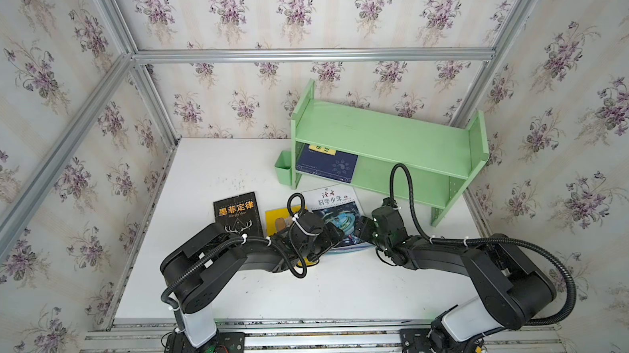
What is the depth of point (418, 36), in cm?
98.4
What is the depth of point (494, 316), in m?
0.482
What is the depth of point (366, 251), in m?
0.916
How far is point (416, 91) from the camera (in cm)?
114.4
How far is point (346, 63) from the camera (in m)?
1.061
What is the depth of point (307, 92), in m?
0.867
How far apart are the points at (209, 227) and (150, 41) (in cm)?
80.2
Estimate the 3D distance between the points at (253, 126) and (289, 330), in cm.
78.2
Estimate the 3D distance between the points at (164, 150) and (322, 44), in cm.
76.4
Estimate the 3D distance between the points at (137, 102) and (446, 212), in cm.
109.6
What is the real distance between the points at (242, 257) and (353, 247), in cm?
51.3
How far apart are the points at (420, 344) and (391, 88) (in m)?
0.851
